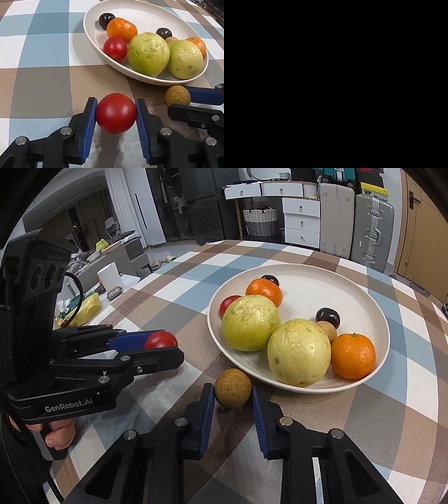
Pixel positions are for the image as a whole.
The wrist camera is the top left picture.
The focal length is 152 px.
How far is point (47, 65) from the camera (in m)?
0.167
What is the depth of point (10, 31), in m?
0.194
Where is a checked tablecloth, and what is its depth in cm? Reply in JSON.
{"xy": [21, 46], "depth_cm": 17.8}
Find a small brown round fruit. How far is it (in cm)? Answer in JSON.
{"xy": [177, 95], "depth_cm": 14.3}
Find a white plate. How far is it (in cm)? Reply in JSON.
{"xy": [144, 4], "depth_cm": 28.2}
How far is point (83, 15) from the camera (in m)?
0.256
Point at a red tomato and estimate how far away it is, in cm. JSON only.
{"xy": [116, 117], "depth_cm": 10.2}
